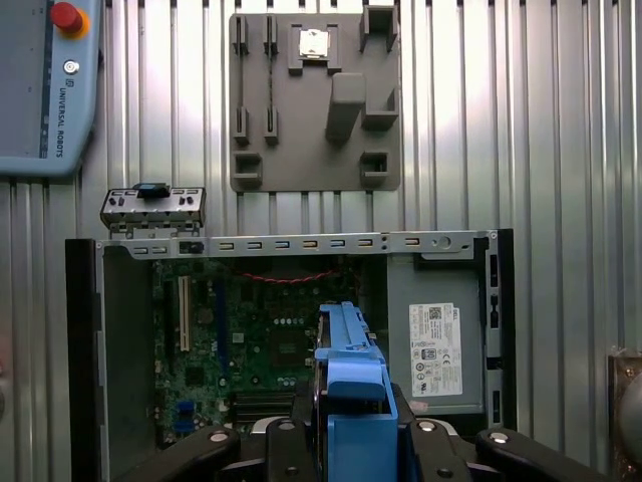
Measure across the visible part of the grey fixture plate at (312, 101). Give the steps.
Physical span ~ 20.2 cm
Edge pixels: (228, 99), (399, 97)
Span in pixels = sqrt((399 - 228)**2 + (99 - 97)**2) = 171 px
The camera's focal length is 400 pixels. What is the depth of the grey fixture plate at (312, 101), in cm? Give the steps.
Depth = focal length * physical span / span in pixels = 400 * 20.2 / 171 = 47.3 cm
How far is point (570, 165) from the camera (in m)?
0.494
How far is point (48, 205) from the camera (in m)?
0.480
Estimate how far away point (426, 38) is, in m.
0.492
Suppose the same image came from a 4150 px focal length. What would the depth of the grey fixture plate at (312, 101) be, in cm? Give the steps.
Depth = focal length * physical span / span in pixels = 4150 * 20.2 / 171 = 490.2 cm
